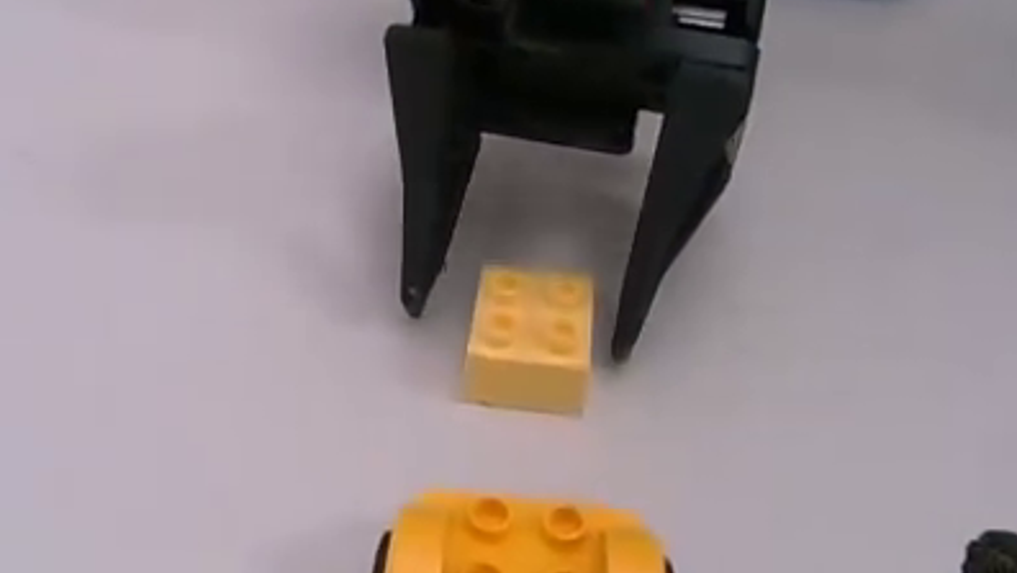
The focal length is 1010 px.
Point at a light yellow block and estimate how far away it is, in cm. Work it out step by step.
Pixel: (532, 317)
Endpoints: (524, 407), (537, 274)
Size in the image = sqrt((537 - 524)**2 + (407 - 274)**2) = 134 px
Physical size ~ 3.7 cm
Distance = focal length * physical size / size in the image = 1010 * 3.7 / 134 = 27.9 cm
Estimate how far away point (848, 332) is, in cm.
29.5
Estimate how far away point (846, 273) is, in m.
0.32
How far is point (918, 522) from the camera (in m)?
0.24
